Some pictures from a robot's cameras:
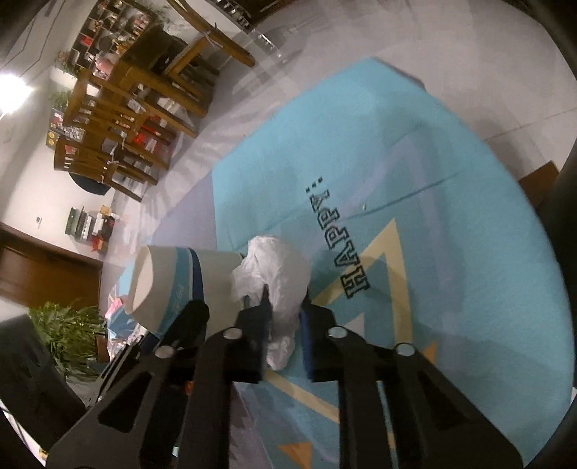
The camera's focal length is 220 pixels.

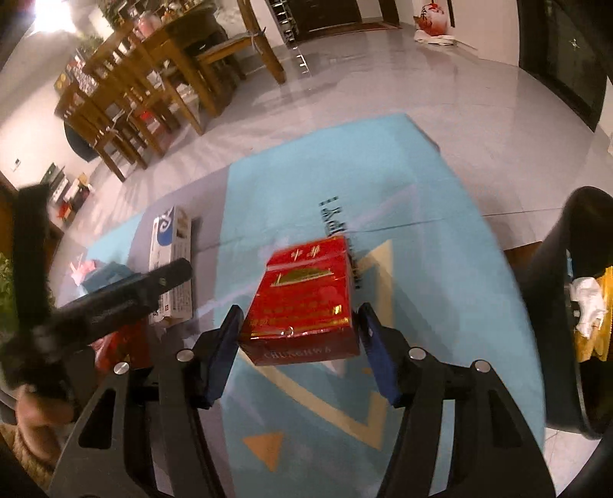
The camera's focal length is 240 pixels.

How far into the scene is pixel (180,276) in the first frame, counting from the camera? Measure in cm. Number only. 13.0
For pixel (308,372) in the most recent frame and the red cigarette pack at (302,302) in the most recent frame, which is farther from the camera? pixel (308,372) in the most recent frame
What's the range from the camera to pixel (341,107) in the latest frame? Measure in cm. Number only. 91.7
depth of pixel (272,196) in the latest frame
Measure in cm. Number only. 23.8
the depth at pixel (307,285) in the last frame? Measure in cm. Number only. 12.8
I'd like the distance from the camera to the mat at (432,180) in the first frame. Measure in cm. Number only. 11.5
